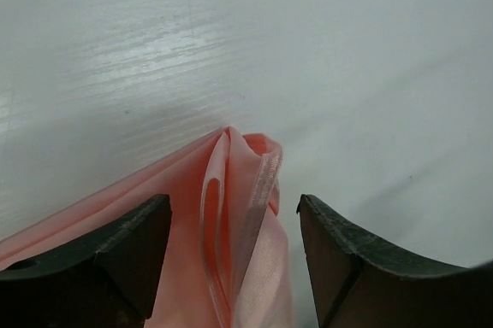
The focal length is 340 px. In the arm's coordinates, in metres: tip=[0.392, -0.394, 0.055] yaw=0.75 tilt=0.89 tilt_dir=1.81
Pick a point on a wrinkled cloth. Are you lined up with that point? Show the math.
Wrinkled cloth: pixel (223, 310)
Spot straight below the gripper: (234, 200)
Gap right in the picture ≈ 0.004 m
Gap up in the picture ≈ -0.066 m
Picture right, in the arm's axes = (cos(yaw), sin(yaw)) = (cos(0.75), sin(0.75)) = (0.732, 0.682)
Picture up, in the arm's axes = (-sin(yaw), cos(yaw)) = (-0.682, 0.732)
Move = gap right · picture right + gap up · picture up = 0.004 · (0.732, 0.682) + (-0.066) · (-0.682, 0.732) = (0.048, -0.046) m
Goal = tip + move = (0.392, -0.394) + (0.048, -0.046) = (0.440, -0.440) m
Length of the move = √(0.048² + (-0.046)²) = 0.066 m
Lined up (within 0.02 m)? 0.066 ≥ 0.02, so no
